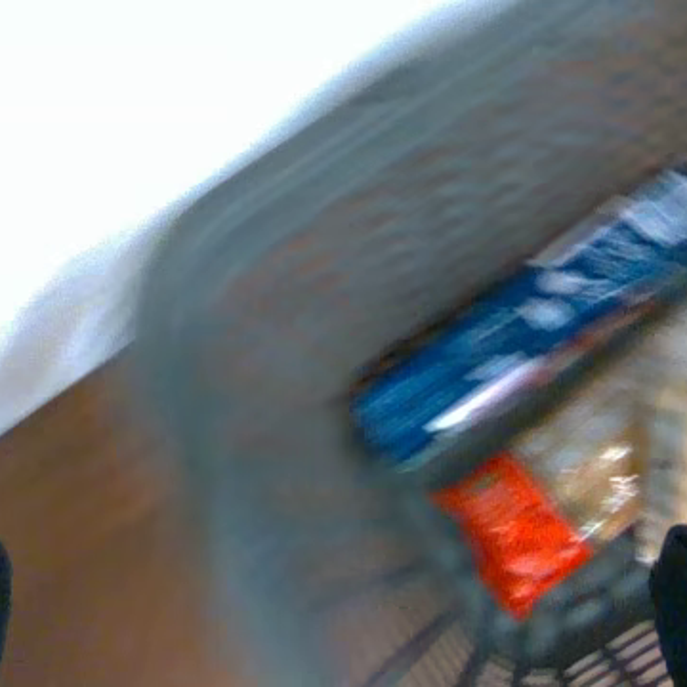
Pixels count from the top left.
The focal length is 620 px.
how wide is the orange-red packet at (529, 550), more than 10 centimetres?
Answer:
No
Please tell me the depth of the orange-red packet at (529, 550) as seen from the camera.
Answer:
Looks like 40.3 centimetres.
